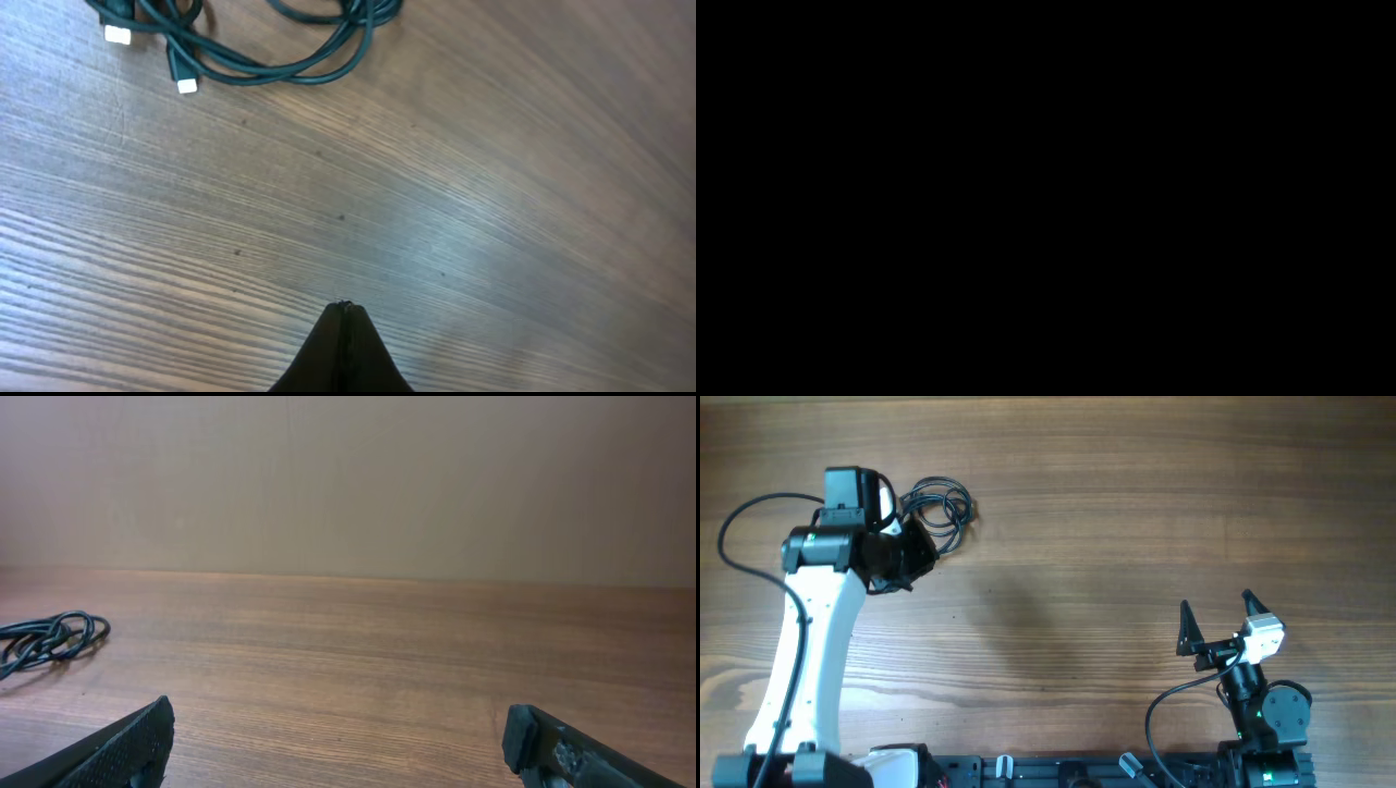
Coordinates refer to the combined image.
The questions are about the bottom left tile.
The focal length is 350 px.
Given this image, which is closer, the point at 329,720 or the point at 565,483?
the point at 329,720

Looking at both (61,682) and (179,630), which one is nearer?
(61,682)

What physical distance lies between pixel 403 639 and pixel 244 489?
387 millimetres

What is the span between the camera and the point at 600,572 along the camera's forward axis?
578 millimetres

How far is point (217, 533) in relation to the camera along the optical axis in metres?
0.672

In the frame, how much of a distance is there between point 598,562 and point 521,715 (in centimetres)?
61.0

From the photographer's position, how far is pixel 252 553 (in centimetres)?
67.9

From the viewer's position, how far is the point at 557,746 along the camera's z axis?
76 mm

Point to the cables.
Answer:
(49, 638)

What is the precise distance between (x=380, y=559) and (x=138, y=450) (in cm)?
47.7

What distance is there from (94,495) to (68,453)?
0.081 metres

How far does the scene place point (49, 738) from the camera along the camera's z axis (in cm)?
33.3

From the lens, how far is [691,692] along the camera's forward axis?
1.175 ft

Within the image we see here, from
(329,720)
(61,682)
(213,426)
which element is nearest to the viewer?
(329,720)

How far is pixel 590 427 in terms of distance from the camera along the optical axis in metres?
0.491

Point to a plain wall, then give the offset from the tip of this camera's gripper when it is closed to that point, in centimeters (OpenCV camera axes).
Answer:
(348,484), offset (0.7, -21.2, 49.3)

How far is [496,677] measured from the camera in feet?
1.278

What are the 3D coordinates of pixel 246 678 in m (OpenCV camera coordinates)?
(-0.112, 0.100, 0.403)

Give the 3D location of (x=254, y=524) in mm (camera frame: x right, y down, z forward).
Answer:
(-167, -123, 649)
